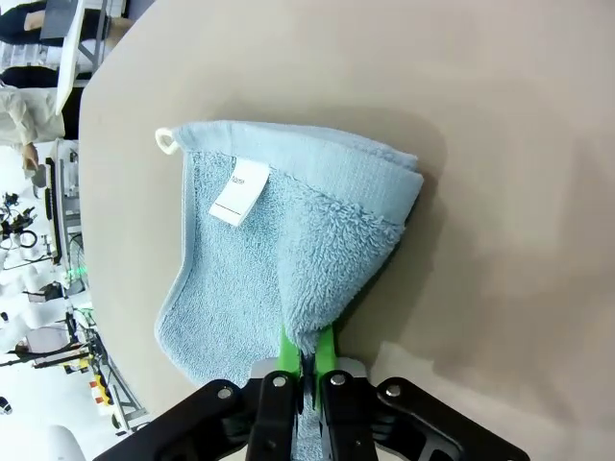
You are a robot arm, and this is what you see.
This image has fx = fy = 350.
Prompt: From the camera, how far is the surface at (x=567, y=142), in cm? Leave out the unit.
Response: 8.6

Prompt: What distance separates the surface at (x=444, y=304) from the camera, in cm? Leave out the unit.
Response: 12.6

Prompt: How far away from the viewer does the surface at (x=300, y=266) sit, in cm? Leave out the unit.
Response: 14.2

